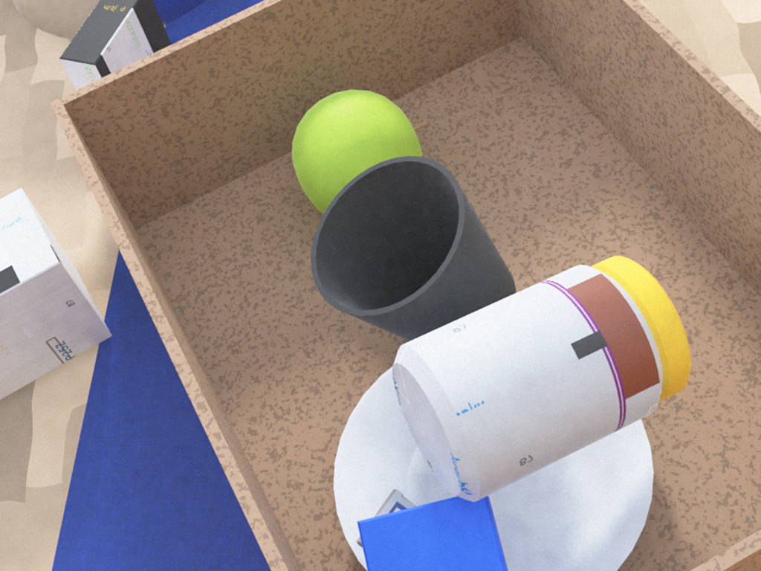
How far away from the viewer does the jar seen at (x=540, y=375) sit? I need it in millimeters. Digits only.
464

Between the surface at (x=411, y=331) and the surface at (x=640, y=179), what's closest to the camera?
surface at (x=411, y=331)

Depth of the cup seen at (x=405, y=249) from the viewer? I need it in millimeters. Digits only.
602

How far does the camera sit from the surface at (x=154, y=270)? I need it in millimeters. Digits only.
678

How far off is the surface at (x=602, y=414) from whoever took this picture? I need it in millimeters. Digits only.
476

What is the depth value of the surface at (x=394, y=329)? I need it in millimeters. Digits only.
547

